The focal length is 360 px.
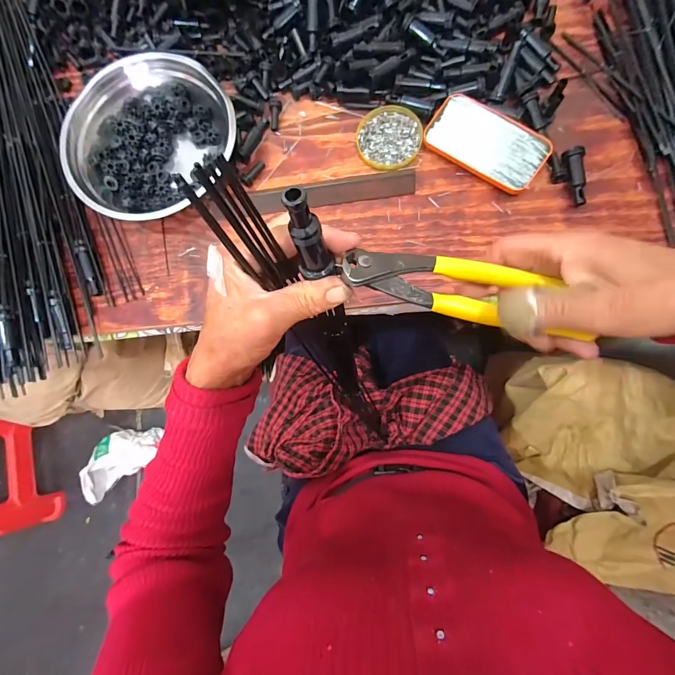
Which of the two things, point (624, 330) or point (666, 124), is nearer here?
point (624, 330)

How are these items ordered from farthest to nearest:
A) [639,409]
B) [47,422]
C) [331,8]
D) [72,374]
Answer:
[47,422]
[72,374]
[639,409]
[331,8]

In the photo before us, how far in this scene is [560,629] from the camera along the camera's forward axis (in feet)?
0.611

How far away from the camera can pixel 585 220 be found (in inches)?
17.22

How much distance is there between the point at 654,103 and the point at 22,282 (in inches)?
32.59

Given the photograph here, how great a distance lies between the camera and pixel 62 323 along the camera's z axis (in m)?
0.472

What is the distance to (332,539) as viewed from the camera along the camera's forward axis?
0.310 meters

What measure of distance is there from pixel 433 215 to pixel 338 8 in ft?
1.010

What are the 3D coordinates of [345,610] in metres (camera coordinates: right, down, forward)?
(0.005, 0.167, 0.220)

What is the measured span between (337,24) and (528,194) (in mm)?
335

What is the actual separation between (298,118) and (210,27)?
193mm

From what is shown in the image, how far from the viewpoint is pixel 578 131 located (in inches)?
17.88

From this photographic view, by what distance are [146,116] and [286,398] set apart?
46.6cm

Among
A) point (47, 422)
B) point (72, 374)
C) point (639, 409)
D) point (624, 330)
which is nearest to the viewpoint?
point (624, 330)

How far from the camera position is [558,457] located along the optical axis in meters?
0.695

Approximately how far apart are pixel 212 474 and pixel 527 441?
643mm

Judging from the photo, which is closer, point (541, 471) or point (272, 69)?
point (272, 69)

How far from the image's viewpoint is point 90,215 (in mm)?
498

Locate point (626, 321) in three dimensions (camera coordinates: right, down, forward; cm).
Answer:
(15.9, -0.9, 19.7)

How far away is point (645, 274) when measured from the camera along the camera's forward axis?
19.5cm

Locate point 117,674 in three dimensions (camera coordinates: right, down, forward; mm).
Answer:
(-138, 210, 224)

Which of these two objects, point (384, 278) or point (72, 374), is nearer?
point (384, 278)

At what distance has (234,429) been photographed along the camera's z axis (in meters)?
0.307
